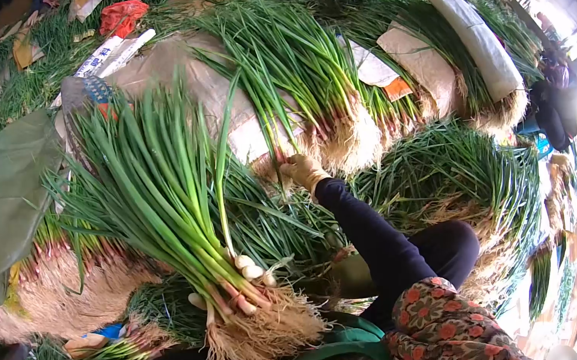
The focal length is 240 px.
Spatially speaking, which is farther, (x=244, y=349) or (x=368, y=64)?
(x=368, y=64)

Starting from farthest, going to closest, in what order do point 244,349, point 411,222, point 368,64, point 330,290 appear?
point 368,64 → point 411,222 → point 330,290 → point 244,349

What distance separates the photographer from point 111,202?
1.209 feet

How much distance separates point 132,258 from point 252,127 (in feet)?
1.410

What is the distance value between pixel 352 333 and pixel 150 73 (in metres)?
0.856

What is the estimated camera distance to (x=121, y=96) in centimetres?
47.8

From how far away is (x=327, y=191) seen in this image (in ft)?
1.417

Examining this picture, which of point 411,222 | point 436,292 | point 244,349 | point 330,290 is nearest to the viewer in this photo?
point 436,292

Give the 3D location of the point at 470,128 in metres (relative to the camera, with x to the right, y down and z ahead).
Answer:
(0.781, -0.239, 0.777)

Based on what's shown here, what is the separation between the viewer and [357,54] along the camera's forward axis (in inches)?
30.33

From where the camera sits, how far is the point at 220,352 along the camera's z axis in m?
0.218

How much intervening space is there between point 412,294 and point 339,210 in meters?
0.212

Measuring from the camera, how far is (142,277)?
0.449 meters

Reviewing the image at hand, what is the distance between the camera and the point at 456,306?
0.568 ft

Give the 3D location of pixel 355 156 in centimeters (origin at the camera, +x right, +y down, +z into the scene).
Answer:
(19.3, -7.0, 66.0)

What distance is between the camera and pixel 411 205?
0.702 m

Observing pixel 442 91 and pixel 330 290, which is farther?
pixel 442 91

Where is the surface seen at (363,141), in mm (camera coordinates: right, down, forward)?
(214, -112, 646)

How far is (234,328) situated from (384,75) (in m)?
0.888

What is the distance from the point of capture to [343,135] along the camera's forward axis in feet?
1.799

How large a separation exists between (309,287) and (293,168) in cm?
29.9

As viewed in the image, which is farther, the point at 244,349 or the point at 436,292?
the point at 244,349

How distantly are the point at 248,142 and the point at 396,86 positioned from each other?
595 millimetres
